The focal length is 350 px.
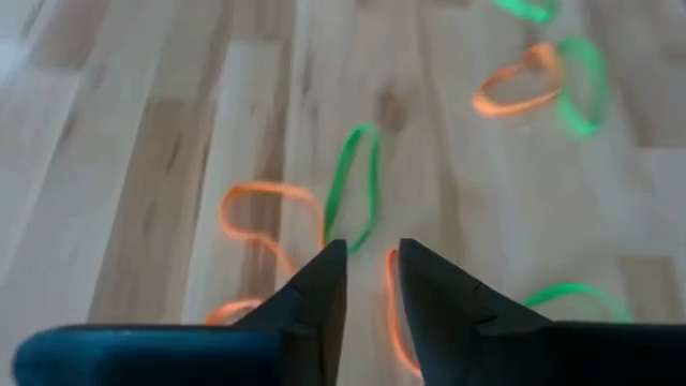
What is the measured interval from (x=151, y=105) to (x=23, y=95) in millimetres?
77

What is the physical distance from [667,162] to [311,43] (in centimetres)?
24.0

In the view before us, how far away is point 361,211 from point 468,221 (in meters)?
0.059

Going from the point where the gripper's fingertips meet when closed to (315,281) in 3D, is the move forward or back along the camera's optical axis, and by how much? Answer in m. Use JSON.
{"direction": "back", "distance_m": 0.035}

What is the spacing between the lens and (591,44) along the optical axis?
25.0 centimetres

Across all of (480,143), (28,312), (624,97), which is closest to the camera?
(28,312)

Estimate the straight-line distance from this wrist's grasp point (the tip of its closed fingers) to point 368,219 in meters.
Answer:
0.079

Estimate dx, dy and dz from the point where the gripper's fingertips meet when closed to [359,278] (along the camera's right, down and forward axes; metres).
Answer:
(-0.003, 0.023, 0.066)

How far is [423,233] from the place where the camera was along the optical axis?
7.37 inches

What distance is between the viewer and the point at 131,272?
17.1cm

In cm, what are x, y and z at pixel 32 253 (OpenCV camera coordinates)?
(-15.7, 2.9, 17.2)

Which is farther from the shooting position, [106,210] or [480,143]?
[480,143]

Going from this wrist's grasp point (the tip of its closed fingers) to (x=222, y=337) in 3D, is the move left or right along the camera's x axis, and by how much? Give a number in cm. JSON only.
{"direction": "left", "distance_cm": 2.2}

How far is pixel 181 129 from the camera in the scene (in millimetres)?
205

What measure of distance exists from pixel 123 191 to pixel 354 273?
13.3cm

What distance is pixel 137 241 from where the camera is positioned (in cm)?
17.7

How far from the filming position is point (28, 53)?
0.727 feet

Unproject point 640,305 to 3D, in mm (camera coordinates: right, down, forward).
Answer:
(152, 56, 177)

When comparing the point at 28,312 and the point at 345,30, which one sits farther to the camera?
the point at 345,30

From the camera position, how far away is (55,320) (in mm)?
161

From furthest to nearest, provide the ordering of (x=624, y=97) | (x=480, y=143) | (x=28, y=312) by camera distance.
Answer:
(x=624, y=97), (x=480, y=143), (x=28, y=312)

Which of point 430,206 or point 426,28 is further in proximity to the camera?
point 426,28

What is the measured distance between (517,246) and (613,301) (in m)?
0.054

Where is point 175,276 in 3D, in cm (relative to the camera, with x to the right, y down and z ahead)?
(-8.4, 4.0, 17.1)

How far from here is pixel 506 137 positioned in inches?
8.44

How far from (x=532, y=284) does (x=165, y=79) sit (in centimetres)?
24.6

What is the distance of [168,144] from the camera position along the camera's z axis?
0.201 metres
